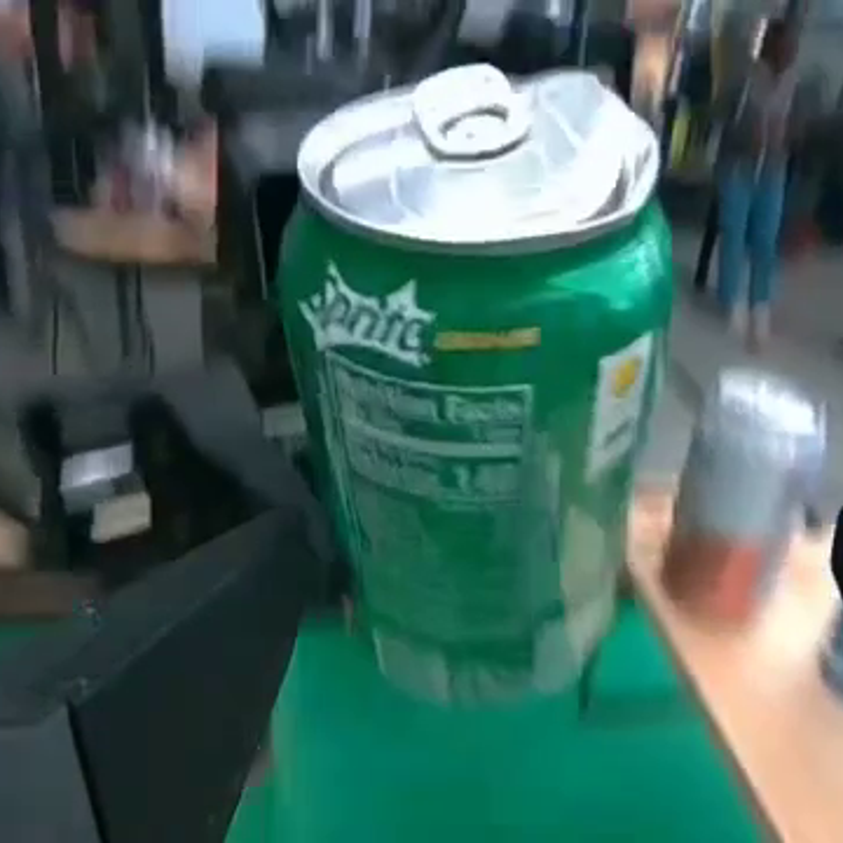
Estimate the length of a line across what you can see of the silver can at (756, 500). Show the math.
Physical size ≈ 6.0 cm
Edge pixels: (683, 479), (802, 513)
Apparent size = √((802 - 683)² + (513 - 479)²) = 124 px
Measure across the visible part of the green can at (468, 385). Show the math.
Physical size ≈ 6.1 cm
Edge pixels: (298, 385), (654, 385)
Apparent size = 654 - 298 = 356 px
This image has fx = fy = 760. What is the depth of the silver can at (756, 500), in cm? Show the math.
Distance = focal length × physical size / apparent size = 760 × 6.0 / 124 = 36.8 cm
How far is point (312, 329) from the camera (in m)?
0.122
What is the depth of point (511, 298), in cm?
11.1
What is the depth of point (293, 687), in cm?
51.4
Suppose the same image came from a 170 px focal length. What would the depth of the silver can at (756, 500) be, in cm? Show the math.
Distance = focal length × physical size / apparent size = 170 × 6.0 / 124 = 8.2 cm
